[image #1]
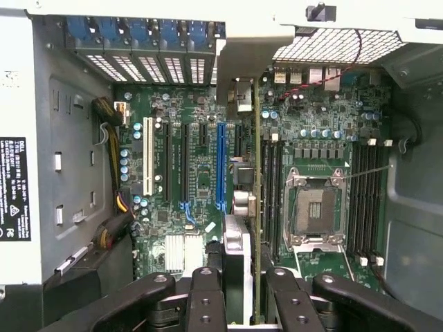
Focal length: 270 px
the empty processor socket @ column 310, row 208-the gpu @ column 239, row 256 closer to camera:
gpu
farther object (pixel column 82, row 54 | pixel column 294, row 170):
pixel column 294, row 170
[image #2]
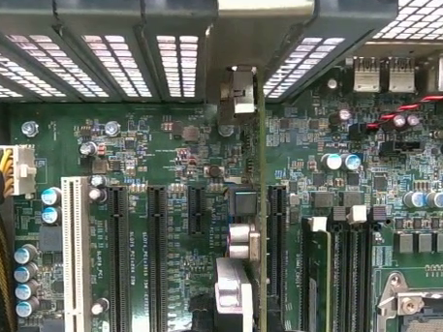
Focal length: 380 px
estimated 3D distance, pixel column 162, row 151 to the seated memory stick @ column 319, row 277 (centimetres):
10.1
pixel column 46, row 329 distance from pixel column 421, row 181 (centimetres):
21.5
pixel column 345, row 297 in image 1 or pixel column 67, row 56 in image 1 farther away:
pixel column 67, row 56 in image 1
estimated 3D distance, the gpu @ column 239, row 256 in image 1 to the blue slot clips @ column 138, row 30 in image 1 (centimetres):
16.3
